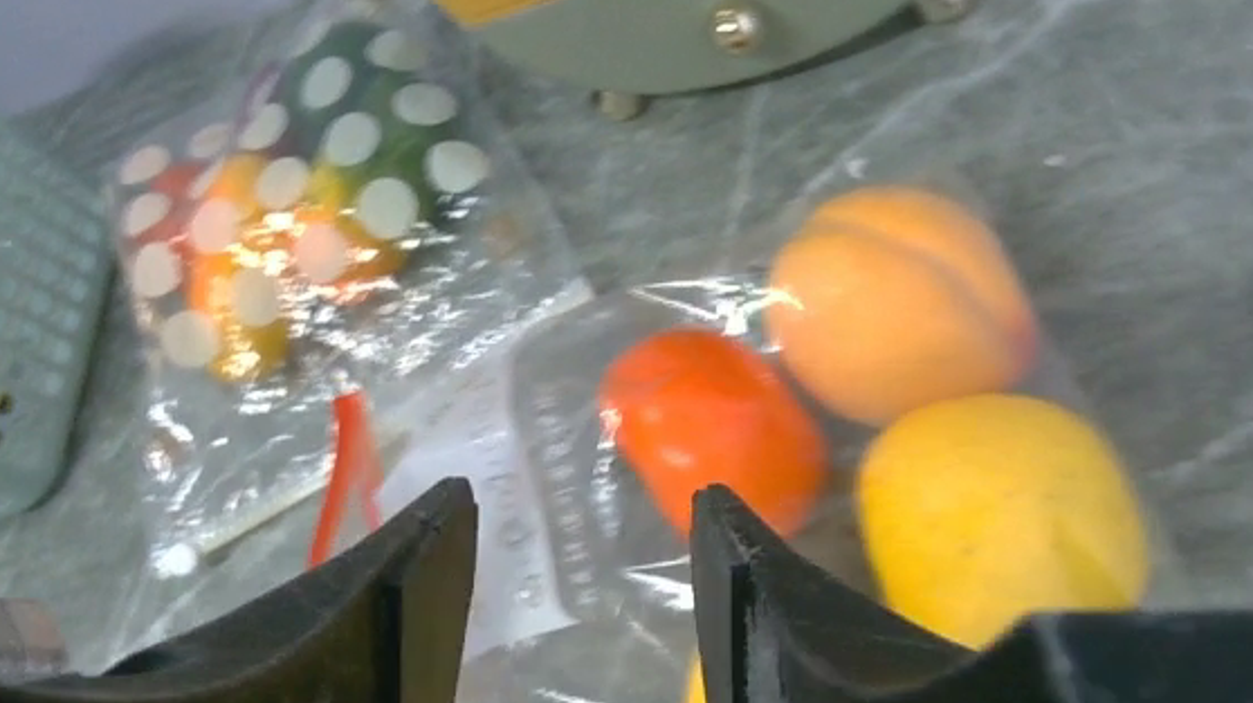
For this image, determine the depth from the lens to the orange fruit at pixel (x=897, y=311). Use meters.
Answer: around 0.266 meters
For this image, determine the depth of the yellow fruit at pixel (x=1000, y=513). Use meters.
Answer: around 0.225 meters
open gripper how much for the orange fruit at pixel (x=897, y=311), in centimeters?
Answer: around 7.6 centimeters
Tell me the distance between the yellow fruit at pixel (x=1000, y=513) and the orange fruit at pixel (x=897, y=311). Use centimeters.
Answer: around 7.0 centimeters
